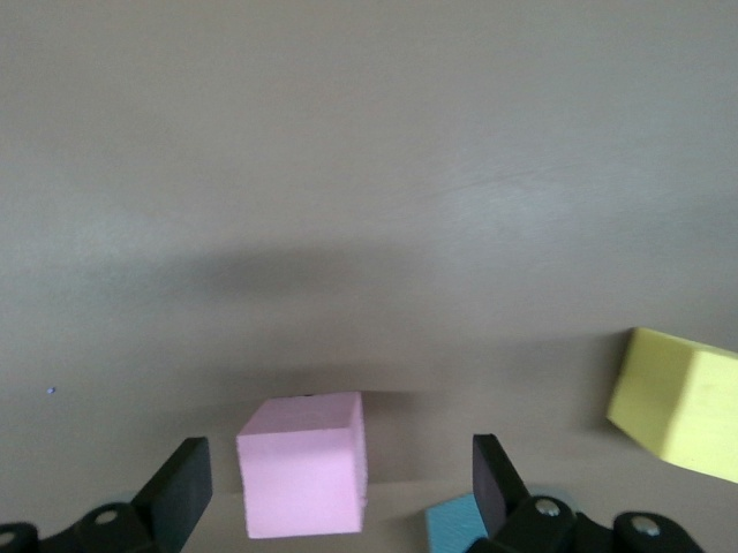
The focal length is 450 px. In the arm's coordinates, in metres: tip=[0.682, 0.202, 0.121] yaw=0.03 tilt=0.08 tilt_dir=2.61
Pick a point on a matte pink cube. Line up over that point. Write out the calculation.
Matte pink cube: at (301, 444)
Spot straight below the gripper: (366, 355)
Error right in the image ~ -0.029 m
Error up in the image ~ -0.030 m
Image right, in the arm's axes = (cos(yaw), sin(yaw)) = (cos(0.03), sin(0.03)) = (1.000, 0.030)
Image up, in the arm's axes = (-sin(yaw), cos(yaw)) = (-0.030, 1.000)
Move = error right * image right + error up * image up = -0.029 * (1.000, 0.030) + (-0.030) * (-0.030, 1.000) = (-0.028, -0.031) m
Goal = tip + move = (0.682, 0.202) + (-0.028, -0.031) = (0.654, 0.171) m
Length of the move = sqrt((-0.028)**2 + (-0.031)**2) = 0.042 m
Lined up before moving (within 0.02 m)? 0.042 >= 0.02, so no
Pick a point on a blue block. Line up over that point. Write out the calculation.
Blue block: at (454, 523)
Spot straight below the gripper: (366, 355)
Error right in the image ~ 0.055 m
Error up in the image ~ -0.101 m
Image right, in the arm's axes = (cos(yaw), sin(yaw)) = (cos(0.03), sin(0.03)) = (1.000, 0.030)
Image up, in the arm's axes = (-sin(yaw), cos(yaw)) = (-0.030, 1.000)
Move = error right * image right + error up * image up = 0.055 * (1.000, 0.030) + (-0.101) * (-0.030, 1.000) = (0.058, -0.099) m
Goal = tip + move = (0.682, 0.202) + (0.058, -0.099) = (0.740, 0.103) m
Length of the move = sqrt(0.058**2 + (-0.099)**2) = 0.115 m
Lined up before moving (within 0.02 m)? 0.115 >= 0.02, so no
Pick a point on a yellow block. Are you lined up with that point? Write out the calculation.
Yellow block: at (675, 398)
Spot straight below the gripper: (366, 355)
Error right in the image ~ 0.167 m
Error up in the image ~ -0.011 m
Image right, in the arm's axes = (cos(yaw), sin(yaw)) = (cos(0.03), sin(0.03)) = (1.000, 0.030)
Image up, in the arm's axes = (-sin(yaw), cos(yaw)) = (-0.030, 1.000)
Move = error right * image right + error up * image up = 0.167 * (1.000, 0.030) + (-0.011) * (-0.030, 1.000) = (0.167, -0.006) m
Goal = tip + move = (0.682, 0.202) + (0.167, -0.006) = (0.849, 0.196) m
Length of the move = sqrt(0.167**2 + (-0.006)**2) = 0.167 m
Lined up (within 0.02 m)? 0.167 >= 0.02, so no
